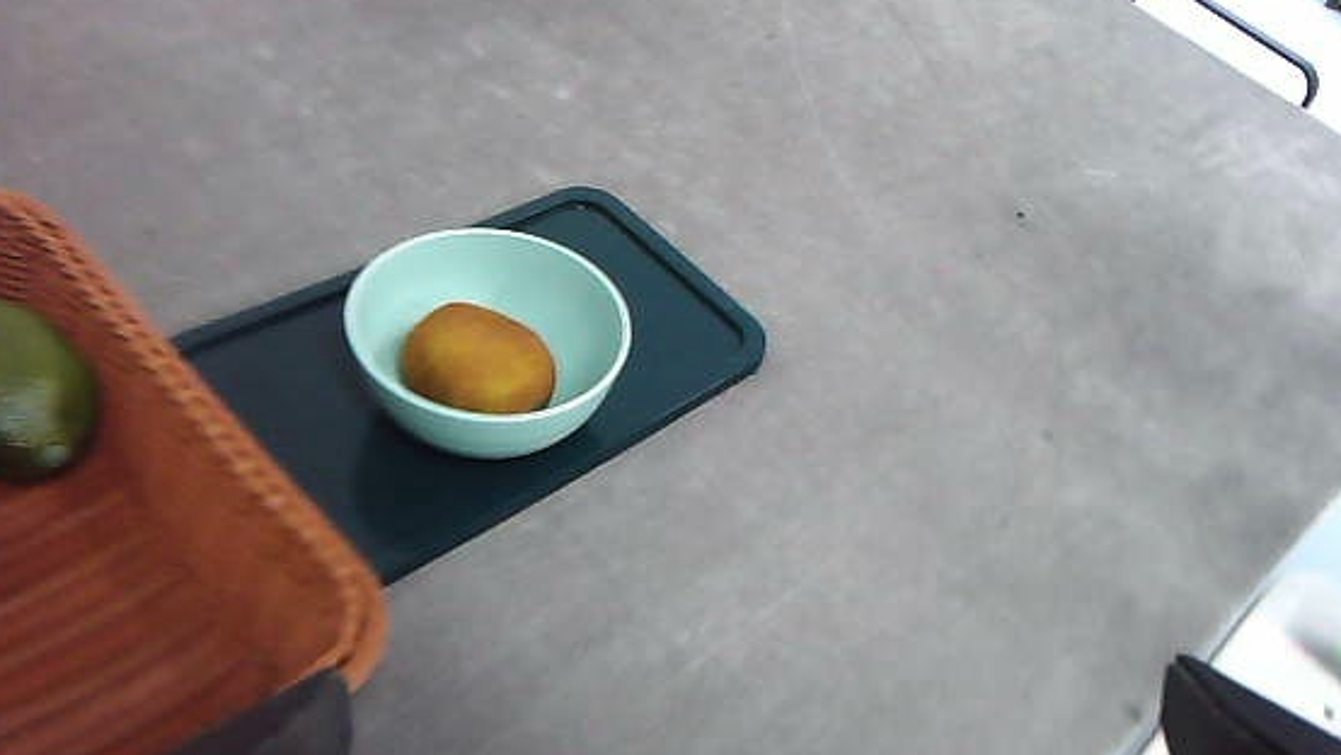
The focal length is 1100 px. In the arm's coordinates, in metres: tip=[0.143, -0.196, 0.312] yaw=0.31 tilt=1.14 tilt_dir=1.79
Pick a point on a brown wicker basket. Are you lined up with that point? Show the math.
Brown wicker basket: pixel (153, 586)
Where the gripper would land if it went straight down: below the image
Error right in the image ≈ -0.180 m
Error up in the image ≈ 0.185 m
Image right, in the arm's axes = (cos(yaw), sin(yaw)) = (cos(0.31), sin(0.31)) = (0.952, 0.305)
Image up, in the arm's axes = (-sin(yaw), cos(yaw)) = (-0.305, 0.952)
Move = error right × image right + error up × image up = -0.180 × (0.952, 0.305) + 0.185 × (-0.305, 0.952) = (-0.228, 0.121) m
New position = tip + move = (0.143, -0.196) + (-0.228, 0.121) = (-0.085, -0.075) m
Distance to move = √((-0.228)² + 0.121²) = 0.258 m
Lined up (within 0.02 m)? 0.258 ≥ 0.02, so no
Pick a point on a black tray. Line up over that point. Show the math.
Black tray: pixel (407, 499)
Where the gripper would land if it went straight down: below the image
Error right in the image ≈ -0.100 m
Error up in the image ≈ 0.247 m
Image right, in the arm's axes = (cos(yaw), sin(yaw)) = (cos(0.31), sin(0.31)) = (0.952, 0.305)
Image up, in the arm's axes = (-sin(yaw), cos(yaw)) = (-0.305, 0.952)
Move = error right × image right + error up × image up = -0.100 × (0.952, 0.305) + 0.247 × (-0.305, 0.952) = (-0.171, 0.205) m
New position = tip + move = (0.143, -0.196) + (-0.171, 0.205) = (-0.028, 0.009) m
Distance to move = √((-0.171)² + 0.205²) = 0.267 m
Lined up already (within 0.02 m)? 0.267 ≥ 0.02, so no
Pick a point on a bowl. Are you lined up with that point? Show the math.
Bowl: pixel (514, 272)
Where the gripper would land if it went straight down: below the image
Error right in the image ≈ -0.074 m
Error up in the image ≈ 0.361 m
Image right, in the arm's axes = (cos(yaw), sin(yaw)) = (cos(0.31), sin(0.31)) = (0.952, 0.305)
Image up, in the arm's axes = (-sin(yaw), cos(yaw)) = (-0.305, 0.952)
Move = error right × image right + error up × image up = -0.074 × (0.952, 0.305) + 0.361 × (-0.305, 0.952) = (-0.181, 0.321) m
New position = tip + move = (0.143, -0.196) + (-0.181, 0.321) = (-0.038, 0.125) m
Distance to move = √((-0.181)² + 0.321²) = 0.369 m
Lined up (within 0.02 m)? 0.369 ≥ 0.02, so no
